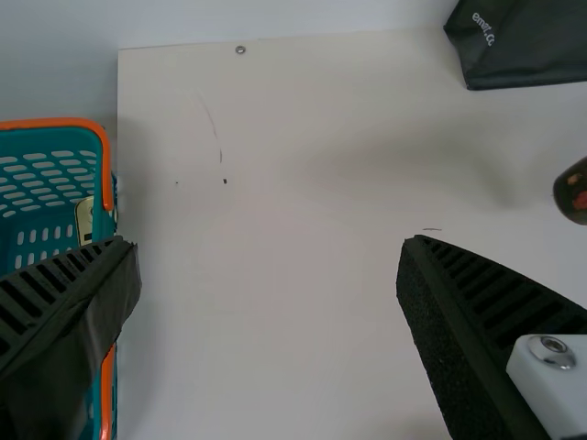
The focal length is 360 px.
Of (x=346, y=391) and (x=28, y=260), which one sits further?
(x=28, y=260)

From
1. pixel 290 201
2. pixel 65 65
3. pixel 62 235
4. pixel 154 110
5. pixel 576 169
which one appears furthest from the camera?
pixel 62 235

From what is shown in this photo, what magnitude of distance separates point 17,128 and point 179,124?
17.5 centimetres

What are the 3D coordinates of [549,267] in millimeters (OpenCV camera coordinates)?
(308, 64, 426)

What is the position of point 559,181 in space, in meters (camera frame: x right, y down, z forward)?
(0.258, -0.032, 0.344)

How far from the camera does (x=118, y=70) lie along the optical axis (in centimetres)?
48.3

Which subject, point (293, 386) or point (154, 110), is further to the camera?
point (154, 110)

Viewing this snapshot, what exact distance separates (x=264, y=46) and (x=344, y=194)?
253 millimetres

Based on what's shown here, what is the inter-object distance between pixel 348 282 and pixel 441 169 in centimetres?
19.8

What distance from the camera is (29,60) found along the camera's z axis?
48.0cm

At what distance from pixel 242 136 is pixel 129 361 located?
0.942ft

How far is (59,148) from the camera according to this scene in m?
0.430

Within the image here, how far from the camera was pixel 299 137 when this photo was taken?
1.526 feet

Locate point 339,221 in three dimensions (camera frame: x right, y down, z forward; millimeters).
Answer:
(55, 8, 428)

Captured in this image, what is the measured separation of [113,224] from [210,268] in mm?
115

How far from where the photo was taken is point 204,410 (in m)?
0.348

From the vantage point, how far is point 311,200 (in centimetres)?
43.5

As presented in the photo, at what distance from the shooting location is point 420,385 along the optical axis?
14.52 inches

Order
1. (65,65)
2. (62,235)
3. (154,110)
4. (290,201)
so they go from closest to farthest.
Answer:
(290,201), (154,110), (65,65), (62,235)

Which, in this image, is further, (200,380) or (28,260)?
(28,260)

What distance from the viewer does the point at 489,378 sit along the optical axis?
0.214 ft

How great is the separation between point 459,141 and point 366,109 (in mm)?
132

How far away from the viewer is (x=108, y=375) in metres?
0.302
